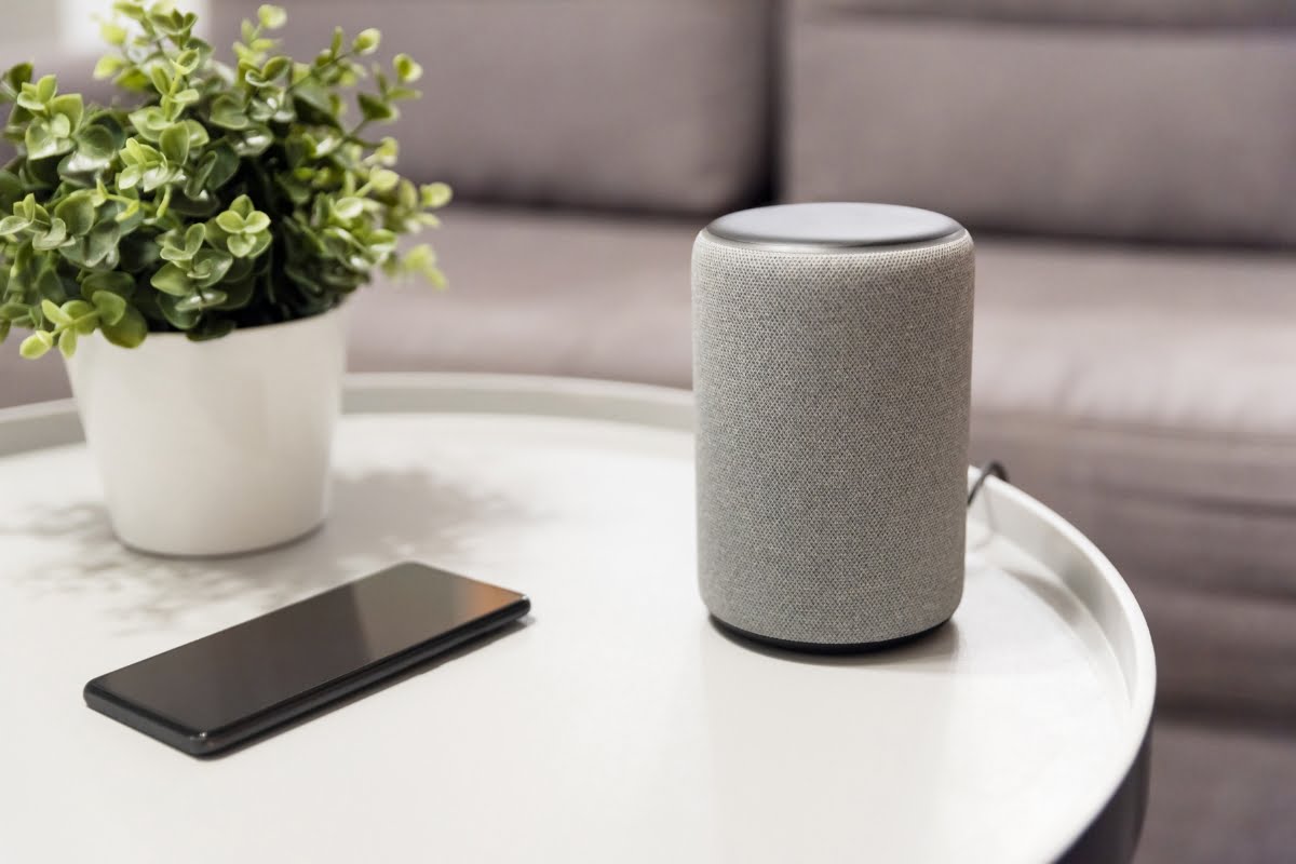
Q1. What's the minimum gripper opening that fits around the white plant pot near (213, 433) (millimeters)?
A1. It measures about 98mm.

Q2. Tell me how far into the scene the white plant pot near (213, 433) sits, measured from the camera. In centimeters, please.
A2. 91.0cm.

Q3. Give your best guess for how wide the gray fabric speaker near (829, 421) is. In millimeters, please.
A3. 91mm or so.

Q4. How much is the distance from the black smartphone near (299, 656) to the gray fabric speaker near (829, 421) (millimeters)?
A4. It comes to 204mm.

